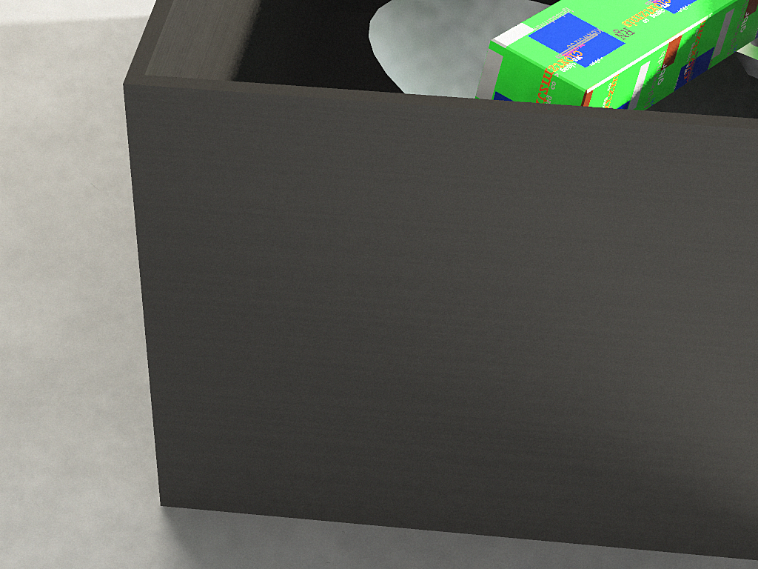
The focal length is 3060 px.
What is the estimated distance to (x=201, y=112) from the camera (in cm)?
119.0

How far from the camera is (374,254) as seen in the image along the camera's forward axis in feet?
4.00

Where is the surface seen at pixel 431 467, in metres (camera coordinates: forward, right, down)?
(1.285, 0.022, 0.077)

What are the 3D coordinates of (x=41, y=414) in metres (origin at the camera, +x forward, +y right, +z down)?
(1.373, -0.151, 0.058)

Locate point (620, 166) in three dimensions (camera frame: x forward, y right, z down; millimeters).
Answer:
(1174, 93, -45)

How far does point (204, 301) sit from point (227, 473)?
0.305 feet

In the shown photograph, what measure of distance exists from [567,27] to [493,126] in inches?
3.14

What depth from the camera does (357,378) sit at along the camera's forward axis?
126.1cm

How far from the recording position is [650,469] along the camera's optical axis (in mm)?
1266

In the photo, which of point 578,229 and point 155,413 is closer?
point 578,229

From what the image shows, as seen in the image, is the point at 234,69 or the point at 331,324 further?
the point at 234,69

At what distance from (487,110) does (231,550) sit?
0.24m

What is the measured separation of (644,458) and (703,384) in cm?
4.8

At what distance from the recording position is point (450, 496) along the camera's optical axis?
129.3 centimetres

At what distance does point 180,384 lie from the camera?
4.193 ft

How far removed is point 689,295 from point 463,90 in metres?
0.30

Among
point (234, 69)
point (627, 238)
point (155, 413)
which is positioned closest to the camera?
point (627, 238)

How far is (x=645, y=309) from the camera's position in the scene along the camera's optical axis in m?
1.22

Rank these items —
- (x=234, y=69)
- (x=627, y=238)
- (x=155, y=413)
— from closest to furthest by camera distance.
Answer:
1. (x=627, y=238)
2. (x=155, y=413)
3. (x=234, y=69)

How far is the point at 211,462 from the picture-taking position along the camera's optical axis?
130.3 centimetres

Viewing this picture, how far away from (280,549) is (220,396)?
0.07 m

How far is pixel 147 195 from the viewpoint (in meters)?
1.22

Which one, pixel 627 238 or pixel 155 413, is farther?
pixel 155 413
